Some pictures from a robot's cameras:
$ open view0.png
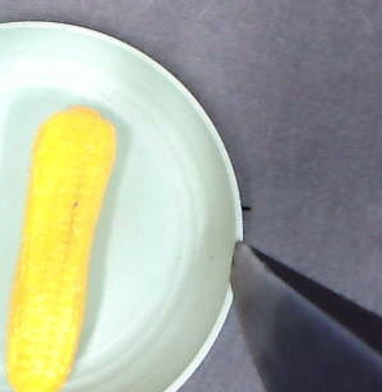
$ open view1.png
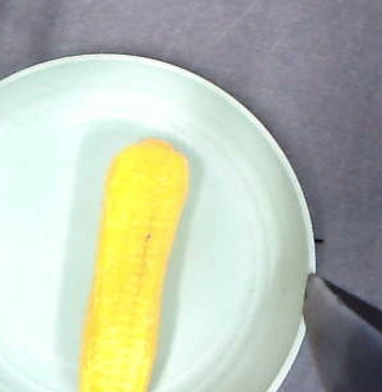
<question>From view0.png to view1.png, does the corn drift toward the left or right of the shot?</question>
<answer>Right.</answer>
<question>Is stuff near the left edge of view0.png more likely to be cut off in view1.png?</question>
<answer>No.</answer>
